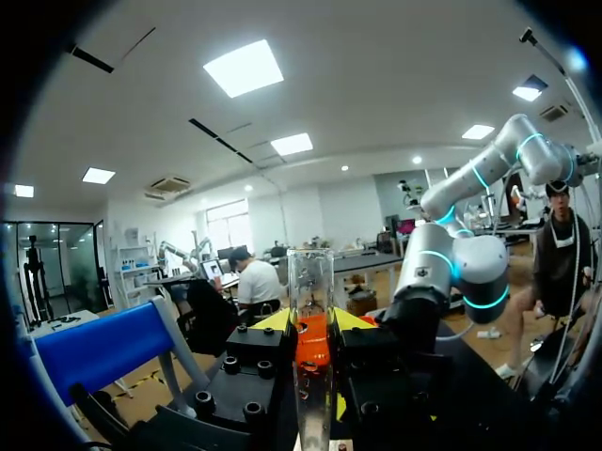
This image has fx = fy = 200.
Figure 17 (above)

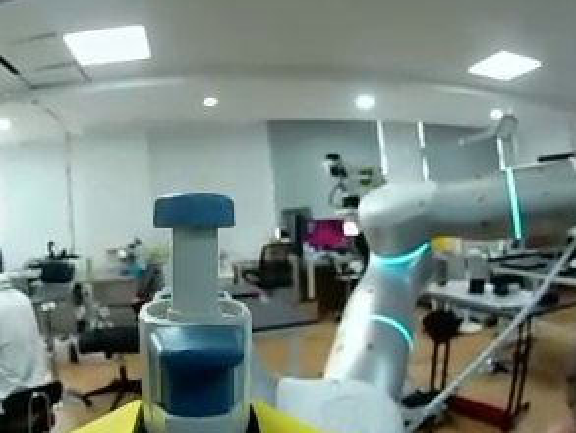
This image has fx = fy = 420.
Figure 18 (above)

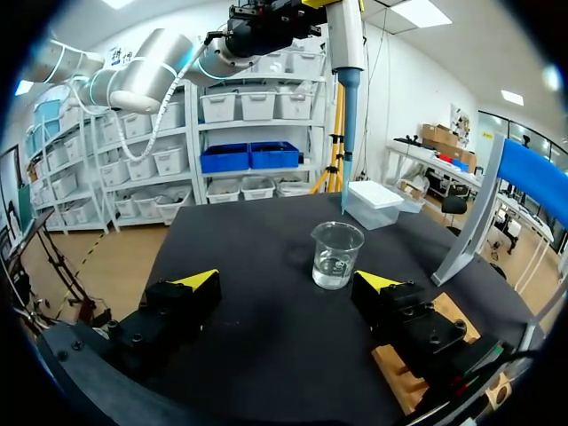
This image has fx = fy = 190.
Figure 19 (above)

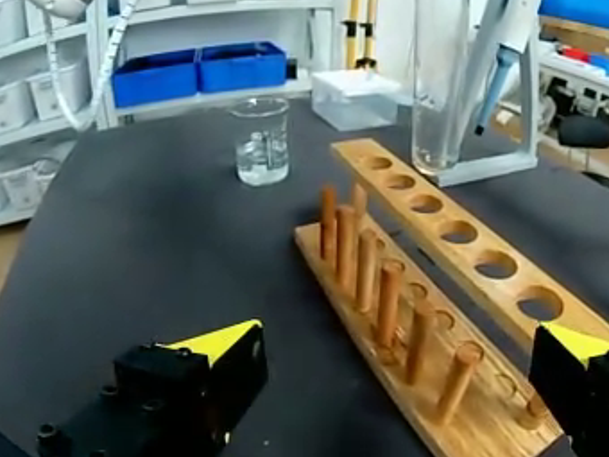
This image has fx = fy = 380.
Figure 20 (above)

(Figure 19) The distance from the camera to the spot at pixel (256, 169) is 1.56 m.
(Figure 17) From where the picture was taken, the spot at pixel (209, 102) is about 1.57 m away.
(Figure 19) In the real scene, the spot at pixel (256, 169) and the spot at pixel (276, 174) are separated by 0.58 m, point to point.
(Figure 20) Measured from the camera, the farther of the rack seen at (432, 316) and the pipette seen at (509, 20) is the pipette.
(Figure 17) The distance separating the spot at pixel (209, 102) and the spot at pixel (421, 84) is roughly 2.43 m.
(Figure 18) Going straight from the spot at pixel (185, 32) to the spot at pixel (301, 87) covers 1.61 m.
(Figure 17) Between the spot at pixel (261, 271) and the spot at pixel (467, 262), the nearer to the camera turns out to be the spot at pixel (467, 262).
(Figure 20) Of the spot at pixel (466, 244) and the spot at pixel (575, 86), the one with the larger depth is the spot at pixel (575, 86).
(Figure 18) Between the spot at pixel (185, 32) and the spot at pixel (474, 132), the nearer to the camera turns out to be the spot at pixel (185, 32).
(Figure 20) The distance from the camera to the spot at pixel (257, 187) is 0.41 m.
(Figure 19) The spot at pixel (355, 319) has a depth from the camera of 0.20 m.
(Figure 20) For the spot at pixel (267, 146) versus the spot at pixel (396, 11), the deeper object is the spot at pixel (396, 11).
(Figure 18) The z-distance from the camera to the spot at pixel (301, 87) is 4.21 m.
